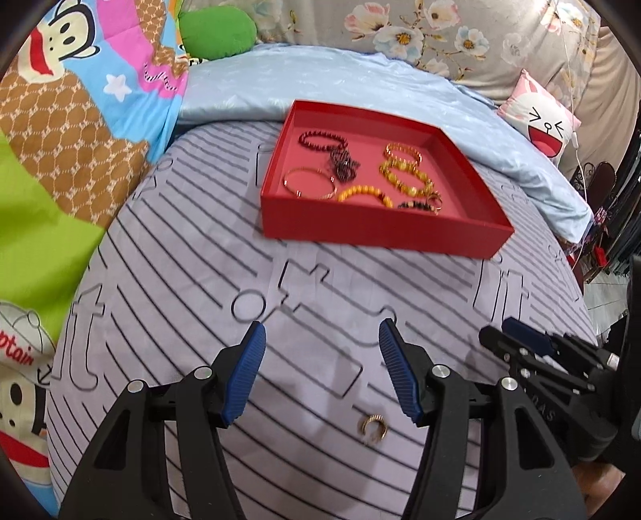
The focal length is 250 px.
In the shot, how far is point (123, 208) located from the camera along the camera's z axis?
21.0 centimetres

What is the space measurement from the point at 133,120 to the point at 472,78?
4.279 ft

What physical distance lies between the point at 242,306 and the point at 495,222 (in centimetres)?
26.1

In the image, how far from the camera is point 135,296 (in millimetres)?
157

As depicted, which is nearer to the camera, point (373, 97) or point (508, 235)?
point (508, 235)

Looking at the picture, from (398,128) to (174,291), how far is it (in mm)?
376

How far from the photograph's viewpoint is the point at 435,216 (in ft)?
0.590

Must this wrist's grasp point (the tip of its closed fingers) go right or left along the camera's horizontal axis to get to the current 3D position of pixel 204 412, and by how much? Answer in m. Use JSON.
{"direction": "left", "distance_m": 0.032}

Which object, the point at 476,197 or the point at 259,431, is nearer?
the point at 259,431

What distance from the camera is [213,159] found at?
0.897ft

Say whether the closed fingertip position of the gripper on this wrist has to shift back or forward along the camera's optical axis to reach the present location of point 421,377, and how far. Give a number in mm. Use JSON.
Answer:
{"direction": "back", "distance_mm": 57}

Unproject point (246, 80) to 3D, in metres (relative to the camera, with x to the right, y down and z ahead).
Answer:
(-0.152, -0.369, 0.391)

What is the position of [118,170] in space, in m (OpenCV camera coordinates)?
(-0.260, -0.116, 0.222)

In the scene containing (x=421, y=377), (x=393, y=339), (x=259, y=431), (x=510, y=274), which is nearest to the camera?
(x=421, y=377)

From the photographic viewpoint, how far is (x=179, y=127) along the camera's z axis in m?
0.328

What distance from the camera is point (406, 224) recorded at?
18.9cm

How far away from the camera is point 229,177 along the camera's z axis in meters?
0.254

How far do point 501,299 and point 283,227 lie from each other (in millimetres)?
227

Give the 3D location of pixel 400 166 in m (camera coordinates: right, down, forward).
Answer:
(0.109, -0.128, 0.305)

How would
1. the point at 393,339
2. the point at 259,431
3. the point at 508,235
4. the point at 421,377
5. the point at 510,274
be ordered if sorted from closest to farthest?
the point at 421,377, the point at 393,339, the point at 259,431, the point at 508,235, the point at 510,274

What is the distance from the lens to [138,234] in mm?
192

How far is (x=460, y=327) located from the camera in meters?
0.180

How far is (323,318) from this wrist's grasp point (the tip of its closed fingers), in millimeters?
44

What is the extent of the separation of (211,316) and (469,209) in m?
0.302

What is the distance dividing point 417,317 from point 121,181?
36.0cm

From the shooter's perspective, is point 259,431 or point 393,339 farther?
point 259,431

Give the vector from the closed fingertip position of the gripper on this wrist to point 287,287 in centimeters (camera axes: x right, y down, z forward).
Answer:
(-2.5, -1.4, 5.4)
